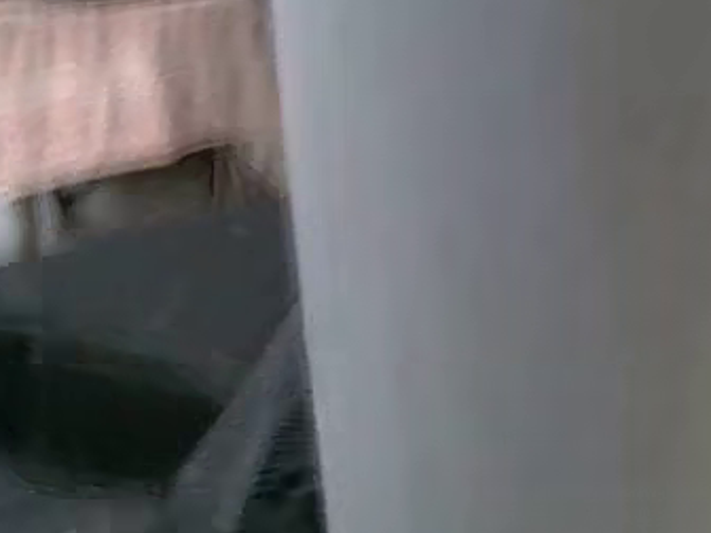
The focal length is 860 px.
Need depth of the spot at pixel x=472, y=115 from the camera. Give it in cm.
Around 4.8 cm.
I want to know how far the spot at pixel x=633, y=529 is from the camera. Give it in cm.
Around 5.6 cm.
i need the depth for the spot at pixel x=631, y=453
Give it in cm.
Around 5.3 cm.
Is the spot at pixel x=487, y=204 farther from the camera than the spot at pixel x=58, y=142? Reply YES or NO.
NO.
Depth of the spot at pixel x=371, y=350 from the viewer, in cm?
Around 5.9 cm.
